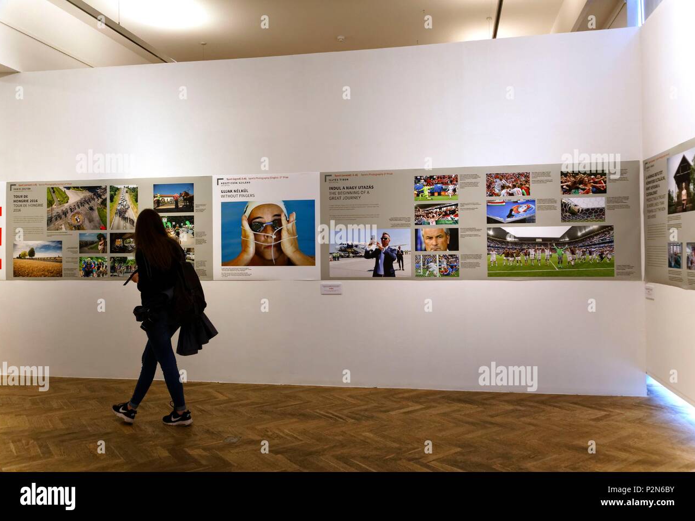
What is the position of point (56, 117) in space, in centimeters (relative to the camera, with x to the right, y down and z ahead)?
(-338, -165, 644)

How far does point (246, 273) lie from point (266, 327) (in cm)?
63

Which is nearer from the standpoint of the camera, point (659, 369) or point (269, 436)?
point (269, 436)

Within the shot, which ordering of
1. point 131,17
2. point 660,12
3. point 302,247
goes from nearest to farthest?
point 660,12 < point 302,247 < point 131,17

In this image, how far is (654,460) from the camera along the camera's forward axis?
3.68 meters

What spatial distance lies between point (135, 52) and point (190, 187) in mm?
3815

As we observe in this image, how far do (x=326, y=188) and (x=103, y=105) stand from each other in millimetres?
2781

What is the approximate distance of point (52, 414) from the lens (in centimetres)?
487

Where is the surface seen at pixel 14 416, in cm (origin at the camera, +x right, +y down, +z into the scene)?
(-290, 136, 483)

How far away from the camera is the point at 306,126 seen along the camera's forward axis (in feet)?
19.5

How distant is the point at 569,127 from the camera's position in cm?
548

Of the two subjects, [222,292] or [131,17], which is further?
[131,17]

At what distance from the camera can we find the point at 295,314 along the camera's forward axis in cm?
600

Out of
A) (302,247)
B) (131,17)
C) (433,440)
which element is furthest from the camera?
(131,17)

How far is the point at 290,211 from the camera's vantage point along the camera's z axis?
6004 millimetres

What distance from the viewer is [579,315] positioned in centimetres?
548

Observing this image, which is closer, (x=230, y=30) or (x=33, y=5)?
(x=33, y=5)

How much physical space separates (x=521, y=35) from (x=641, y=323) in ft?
17.5

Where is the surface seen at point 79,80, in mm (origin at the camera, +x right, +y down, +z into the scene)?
(-3086, -2073, 6381)

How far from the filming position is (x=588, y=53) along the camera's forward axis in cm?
543

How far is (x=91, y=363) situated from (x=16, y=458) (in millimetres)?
2647

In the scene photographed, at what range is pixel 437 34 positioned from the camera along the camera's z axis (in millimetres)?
8469

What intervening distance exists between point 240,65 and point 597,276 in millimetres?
4327
